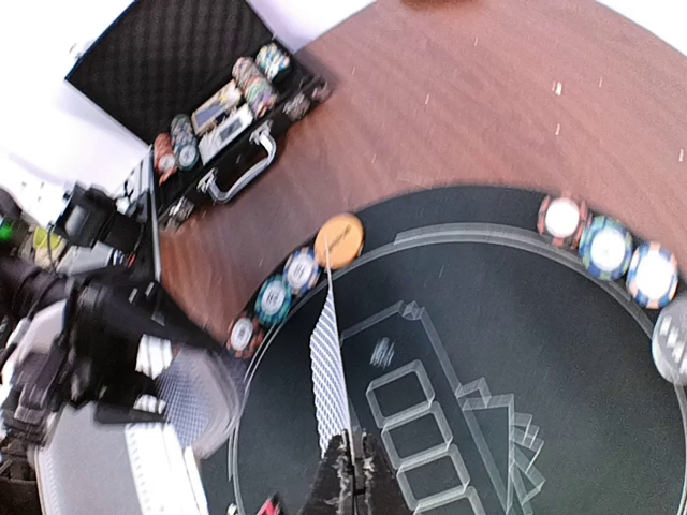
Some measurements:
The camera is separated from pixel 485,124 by 12.6 inches.
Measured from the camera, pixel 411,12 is 17.4 inches away.
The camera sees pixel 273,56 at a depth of 18.8 inches.
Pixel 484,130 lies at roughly 12.6 inches from the camera.
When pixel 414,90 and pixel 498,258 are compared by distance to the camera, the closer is pixel 498,258.
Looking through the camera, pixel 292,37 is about 21.3 inches away.
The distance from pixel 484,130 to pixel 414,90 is 4.1 inches.
